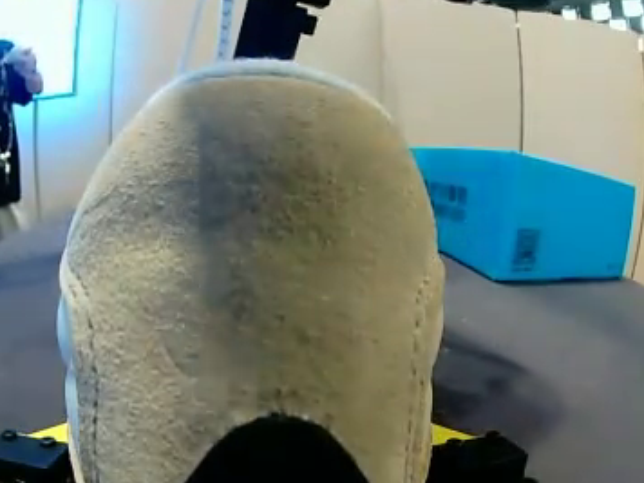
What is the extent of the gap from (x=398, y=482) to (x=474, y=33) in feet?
7.575

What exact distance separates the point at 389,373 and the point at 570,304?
373 mm

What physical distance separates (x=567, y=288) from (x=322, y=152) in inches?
17.57

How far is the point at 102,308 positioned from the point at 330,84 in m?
0.058

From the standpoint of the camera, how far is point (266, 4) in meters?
0.148

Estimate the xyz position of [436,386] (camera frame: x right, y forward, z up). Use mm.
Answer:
(66, 193, -77)

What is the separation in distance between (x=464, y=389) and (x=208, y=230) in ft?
0.600

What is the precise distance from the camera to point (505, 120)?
1901 mm

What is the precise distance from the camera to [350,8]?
1.801 meters

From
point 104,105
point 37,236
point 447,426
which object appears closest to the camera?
point 447,426

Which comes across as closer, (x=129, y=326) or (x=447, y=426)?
(x=129, y=326)

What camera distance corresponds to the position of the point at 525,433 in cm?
15.2

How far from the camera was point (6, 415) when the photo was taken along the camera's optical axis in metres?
0.117

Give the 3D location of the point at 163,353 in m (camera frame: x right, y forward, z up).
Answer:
(-0.024, 0.053, -0.017)

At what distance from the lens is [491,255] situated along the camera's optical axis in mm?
400

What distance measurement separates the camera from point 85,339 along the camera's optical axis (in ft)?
0.180

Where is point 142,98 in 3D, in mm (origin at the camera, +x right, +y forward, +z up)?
(-888, 1703, 761)

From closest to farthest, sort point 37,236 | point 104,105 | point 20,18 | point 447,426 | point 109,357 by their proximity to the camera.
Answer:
point 109,357, point 447,426, point 37,236, point 20,18, point 104,105

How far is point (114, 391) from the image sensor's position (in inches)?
2.05

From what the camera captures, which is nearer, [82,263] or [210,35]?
[82,263]

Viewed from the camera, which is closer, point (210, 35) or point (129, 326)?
point (129, 326)

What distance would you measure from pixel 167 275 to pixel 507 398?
0.196 m

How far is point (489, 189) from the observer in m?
0.403
